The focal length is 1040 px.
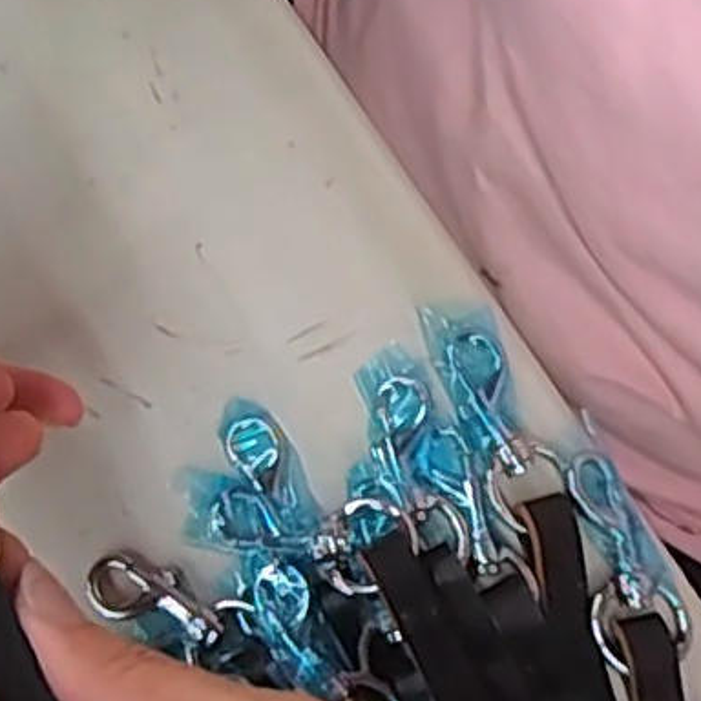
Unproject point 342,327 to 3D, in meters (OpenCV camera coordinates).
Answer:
(-0.003, -0.007, 0.277)

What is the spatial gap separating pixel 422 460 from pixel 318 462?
1.04 inches

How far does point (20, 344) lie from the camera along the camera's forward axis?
272 mm

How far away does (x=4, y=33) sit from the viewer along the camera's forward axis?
28.2 cm

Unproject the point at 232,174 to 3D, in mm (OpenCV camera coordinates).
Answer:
(-32, -48, 279)

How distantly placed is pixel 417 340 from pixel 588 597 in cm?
7.3

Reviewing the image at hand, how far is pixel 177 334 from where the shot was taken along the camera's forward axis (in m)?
0.275

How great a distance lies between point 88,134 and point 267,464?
10.3 cm

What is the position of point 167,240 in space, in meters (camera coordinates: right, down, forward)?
(-0.050, -0.030, 0.277)

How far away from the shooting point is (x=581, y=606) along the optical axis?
0.264 metres

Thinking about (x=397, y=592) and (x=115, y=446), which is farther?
(x=115, y=446)

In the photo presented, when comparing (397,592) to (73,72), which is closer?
(397,592)

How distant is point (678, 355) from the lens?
34.0 centimetres

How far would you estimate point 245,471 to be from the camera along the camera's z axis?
0.268 meters

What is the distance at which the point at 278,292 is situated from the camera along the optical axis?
27.8 cm

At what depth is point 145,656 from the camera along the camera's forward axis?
7.71 inches

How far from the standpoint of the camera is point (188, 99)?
0.282m

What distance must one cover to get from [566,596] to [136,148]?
158mm

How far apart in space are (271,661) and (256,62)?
0.154 meters
